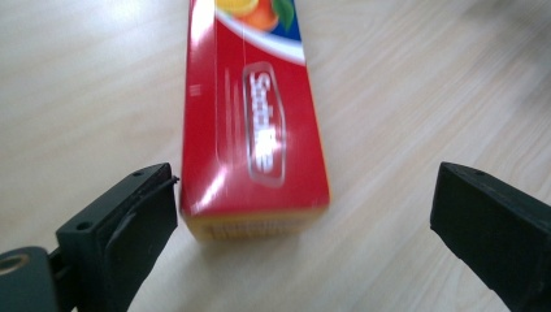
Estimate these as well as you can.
* **pixel column 393, row 268 z distance from camera:** 14.5 centimetres
* **true distance pixel column 442, row 250 to pixel column 393, row 268:** 3.2 centimetres
* **range pixel column 335, row 63 to pixel column 382, row 59:** 3.8 centimetres
* **range to pixel column 382, row 59:** 21.0 centimetres
* **sensor-to-pixel column 523, row 152 distance:** 19.1 centimetres
* **farther item, pixel column 255, row 209 vs pixel column 335, row 63:** pixel column 335, row 63
